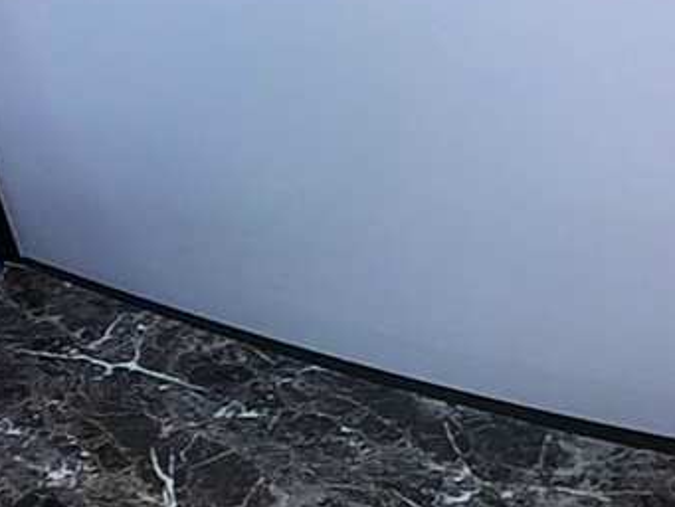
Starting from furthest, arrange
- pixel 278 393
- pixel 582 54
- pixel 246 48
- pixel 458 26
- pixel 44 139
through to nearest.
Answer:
pixel 44 139 → pixel 278 393 → pixel 246 48 → pixel 458 26 → pixel 582 54

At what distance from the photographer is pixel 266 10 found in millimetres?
545

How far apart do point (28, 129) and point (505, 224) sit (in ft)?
2.02

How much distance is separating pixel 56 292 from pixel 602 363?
672 mm

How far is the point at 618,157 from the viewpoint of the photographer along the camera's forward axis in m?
0.46

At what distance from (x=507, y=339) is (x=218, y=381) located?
292 millimetres

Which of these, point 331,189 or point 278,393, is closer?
point 331,189

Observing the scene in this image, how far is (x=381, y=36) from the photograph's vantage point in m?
0.51

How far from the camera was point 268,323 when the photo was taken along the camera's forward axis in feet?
2.46

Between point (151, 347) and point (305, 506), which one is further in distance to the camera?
point (151, 347)

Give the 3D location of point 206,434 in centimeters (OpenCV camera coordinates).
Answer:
(-12.3, 17.2, 61.9)

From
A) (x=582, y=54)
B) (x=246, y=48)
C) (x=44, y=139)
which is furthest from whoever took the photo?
(x=44, y=139)

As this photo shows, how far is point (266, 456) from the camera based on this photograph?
591 millimetres

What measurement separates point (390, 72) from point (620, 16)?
18.6 centimetres

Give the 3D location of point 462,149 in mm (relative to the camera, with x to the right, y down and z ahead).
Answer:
(98, -81, 525)

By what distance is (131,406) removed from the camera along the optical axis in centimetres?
65.7

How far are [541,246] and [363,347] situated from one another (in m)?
0.23

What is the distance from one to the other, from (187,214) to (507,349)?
1.198ft

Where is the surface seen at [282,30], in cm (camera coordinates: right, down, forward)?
(-4.7, -18.6, 54.8)

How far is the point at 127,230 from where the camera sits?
0.80m

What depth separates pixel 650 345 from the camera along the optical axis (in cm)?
52.9

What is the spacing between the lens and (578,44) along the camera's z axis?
0.44 metres
